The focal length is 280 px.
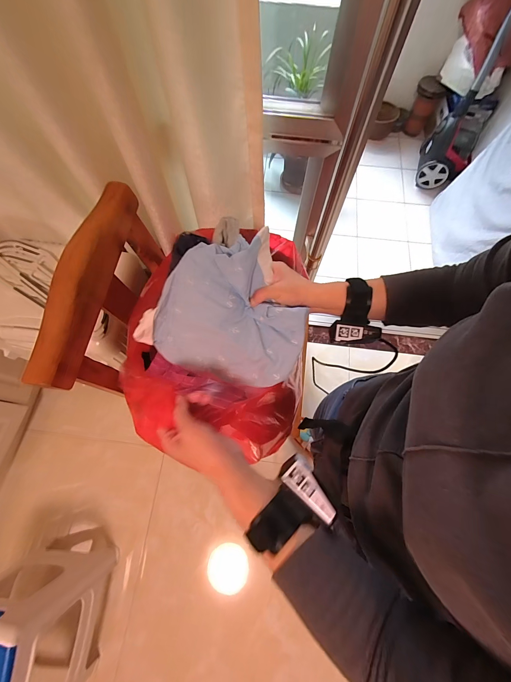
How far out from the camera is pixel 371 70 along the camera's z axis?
0.43m

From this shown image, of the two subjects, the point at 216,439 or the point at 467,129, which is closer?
the point at 216,439

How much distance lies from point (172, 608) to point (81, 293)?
4.112 feet

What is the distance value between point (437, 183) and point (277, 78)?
111.5 centimetres

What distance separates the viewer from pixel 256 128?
51.5cm

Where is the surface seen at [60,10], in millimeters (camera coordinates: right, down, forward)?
(-227, -384, 328)

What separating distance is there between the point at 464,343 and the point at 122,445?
1405mm

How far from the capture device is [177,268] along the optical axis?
1.352ft

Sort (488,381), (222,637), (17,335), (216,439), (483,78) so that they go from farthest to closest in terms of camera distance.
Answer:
(483,78), (222,637), (17,335), (216,439), (488,381)

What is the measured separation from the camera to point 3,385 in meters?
1.07

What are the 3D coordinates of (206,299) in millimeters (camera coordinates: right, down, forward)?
(-71, -60, 407)

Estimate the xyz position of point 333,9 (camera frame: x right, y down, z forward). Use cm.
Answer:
(42.7, -181.7, 154.0)

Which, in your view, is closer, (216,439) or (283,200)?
(216,439)

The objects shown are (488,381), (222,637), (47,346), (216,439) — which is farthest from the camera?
(222,637)

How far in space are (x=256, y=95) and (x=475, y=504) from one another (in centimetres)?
60.2

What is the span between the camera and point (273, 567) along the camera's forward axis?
0.885ft

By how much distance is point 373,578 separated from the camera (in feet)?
0.86

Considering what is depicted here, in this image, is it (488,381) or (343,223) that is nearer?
(488,381)

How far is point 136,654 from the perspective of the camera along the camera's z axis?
100.6 cm

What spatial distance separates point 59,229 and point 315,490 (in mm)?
858

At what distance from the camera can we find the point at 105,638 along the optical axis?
100.5 centimetres

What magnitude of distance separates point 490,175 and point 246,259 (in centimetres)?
160.3

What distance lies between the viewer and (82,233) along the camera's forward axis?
1.690 feet
